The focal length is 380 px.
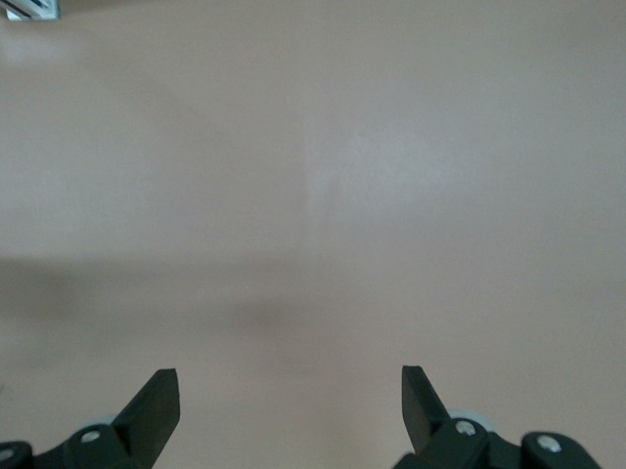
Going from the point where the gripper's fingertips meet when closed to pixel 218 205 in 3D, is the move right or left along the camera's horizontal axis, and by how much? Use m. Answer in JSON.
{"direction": "left", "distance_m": 0.157}

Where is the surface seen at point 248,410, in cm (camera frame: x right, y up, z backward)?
(-12.1, -31.9, -68.6)

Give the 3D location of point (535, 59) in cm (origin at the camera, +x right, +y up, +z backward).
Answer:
(35.8, 28.9, -61.0)

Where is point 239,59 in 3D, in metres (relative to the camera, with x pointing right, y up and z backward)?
(-0.128, 0.297, -0.631)

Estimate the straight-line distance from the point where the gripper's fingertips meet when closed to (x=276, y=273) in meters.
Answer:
0.501

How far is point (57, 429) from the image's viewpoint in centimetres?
70.5

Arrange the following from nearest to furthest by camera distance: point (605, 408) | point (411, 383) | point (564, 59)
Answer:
point (411, 383) < point (564, 59) < point (605, 408)

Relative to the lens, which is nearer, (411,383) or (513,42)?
(411,383)

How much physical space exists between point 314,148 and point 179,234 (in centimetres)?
27.9

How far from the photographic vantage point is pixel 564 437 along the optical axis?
97mm

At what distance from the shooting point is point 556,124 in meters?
0.619

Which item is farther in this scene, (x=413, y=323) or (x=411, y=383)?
(x=413, y=323)

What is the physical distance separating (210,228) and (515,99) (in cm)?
55.6

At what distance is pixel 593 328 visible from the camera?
25.45 inches

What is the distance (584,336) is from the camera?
64.8cm

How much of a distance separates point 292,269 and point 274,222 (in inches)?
3.44

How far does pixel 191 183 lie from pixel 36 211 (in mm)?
287

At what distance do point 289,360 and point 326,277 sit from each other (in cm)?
16.3

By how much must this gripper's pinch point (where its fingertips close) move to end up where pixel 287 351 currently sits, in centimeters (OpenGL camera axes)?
(-4.0, -14.6, -51.0)

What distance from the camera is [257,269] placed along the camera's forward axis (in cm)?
66.2

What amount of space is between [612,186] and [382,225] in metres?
0.386

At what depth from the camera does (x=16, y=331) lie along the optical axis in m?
0.691

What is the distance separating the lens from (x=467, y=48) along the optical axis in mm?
613

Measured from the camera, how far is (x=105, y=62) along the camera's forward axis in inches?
25.23

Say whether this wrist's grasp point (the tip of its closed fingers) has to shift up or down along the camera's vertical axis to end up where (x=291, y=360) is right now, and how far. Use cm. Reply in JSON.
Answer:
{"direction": "down", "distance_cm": 16.2}

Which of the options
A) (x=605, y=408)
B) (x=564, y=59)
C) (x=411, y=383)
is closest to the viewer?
(x=411, y=383)
